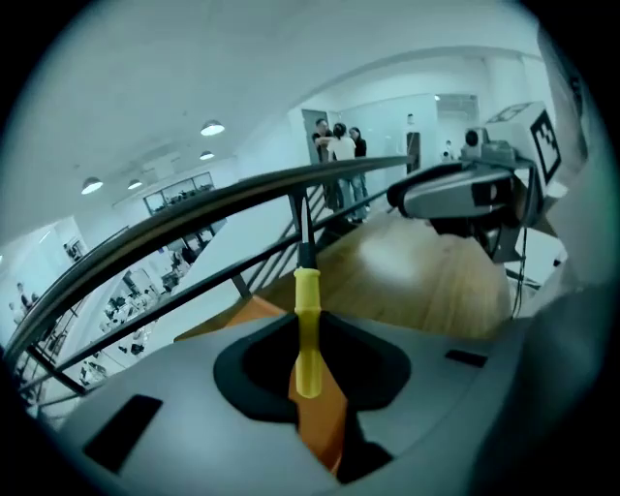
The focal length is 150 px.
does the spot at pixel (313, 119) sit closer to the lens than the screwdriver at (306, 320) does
No
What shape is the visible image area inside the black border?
Roughly circular, cut off at the edges
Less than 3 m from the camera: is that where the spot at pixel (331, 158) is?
Yes
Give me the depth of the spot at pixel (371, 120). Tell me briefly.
Roughly 2.71 m.
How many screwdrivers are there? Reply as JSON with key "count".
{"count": 1}
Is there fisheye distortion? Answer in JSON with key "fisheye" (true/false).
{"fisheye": true}
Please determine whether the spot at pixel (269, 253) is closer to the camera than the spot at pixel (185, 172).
Yes
